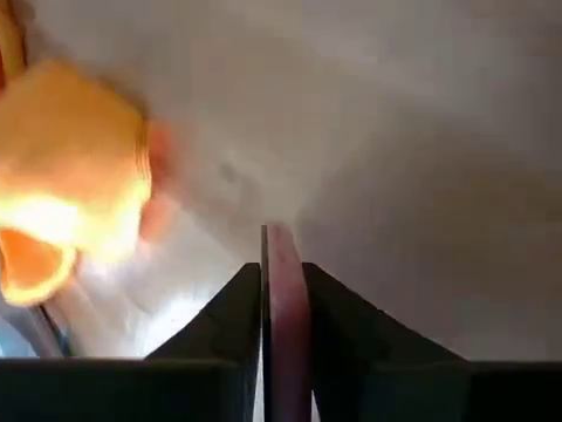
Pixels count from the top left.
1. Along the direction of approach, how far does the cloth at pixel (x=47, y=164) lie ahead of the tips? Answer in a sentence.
Counting only the direction the gripper points, the cloth at pixel (x=47, y=164) is ahead of the jaw tips by 8.0 centimeters.
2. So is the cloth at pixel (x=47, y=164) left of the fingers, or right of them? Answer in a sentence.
The cloth at pixel (x=47, y=164) is positioned to the gripper's left.
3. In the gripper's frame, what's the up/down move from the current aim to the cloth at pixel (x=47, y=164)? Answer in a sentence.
In the tool frame, the up-or-down offset from the tool line to the cloth at pixel (x=47, y=164) is 1.6 centimeters up.
